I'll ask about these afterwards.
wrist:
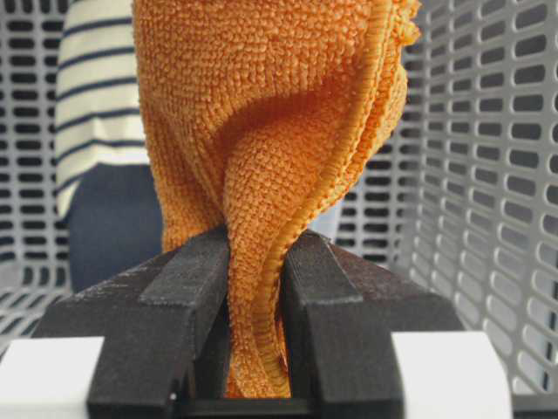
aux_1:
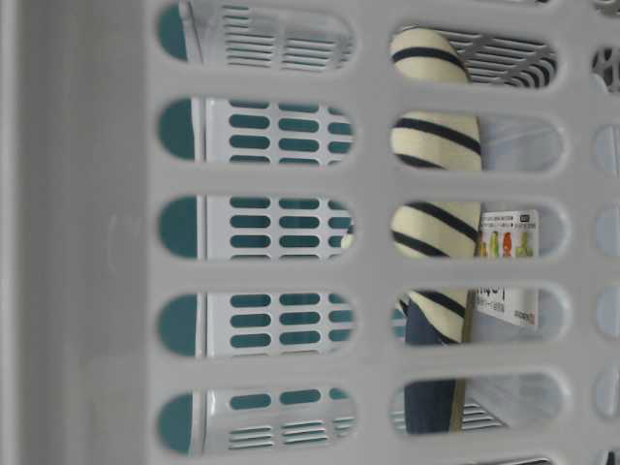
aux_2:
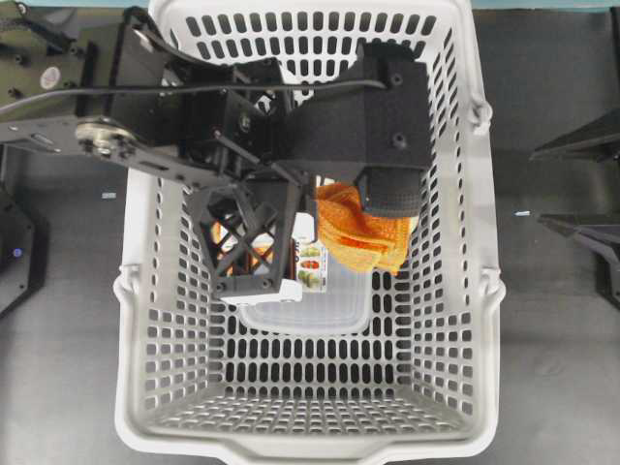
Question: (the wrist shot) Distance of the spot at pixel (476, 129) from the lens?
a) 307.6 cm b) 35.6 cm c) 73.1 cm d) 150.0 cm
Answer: b)

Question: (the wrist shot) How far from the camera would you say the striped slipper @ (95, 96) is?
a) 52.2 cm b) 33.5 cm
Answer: b)

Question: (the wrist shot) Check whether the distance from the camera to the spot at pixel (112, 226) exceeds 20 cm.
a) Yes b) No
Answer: a)

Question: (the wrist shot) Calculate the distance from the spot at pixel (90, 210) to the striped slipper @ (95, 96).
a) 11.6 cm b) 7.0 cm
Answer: b)

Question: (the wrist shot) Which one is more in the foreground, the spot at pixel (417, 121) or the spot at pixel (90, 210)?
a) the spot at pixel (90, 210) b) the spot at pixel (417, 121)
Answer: a)

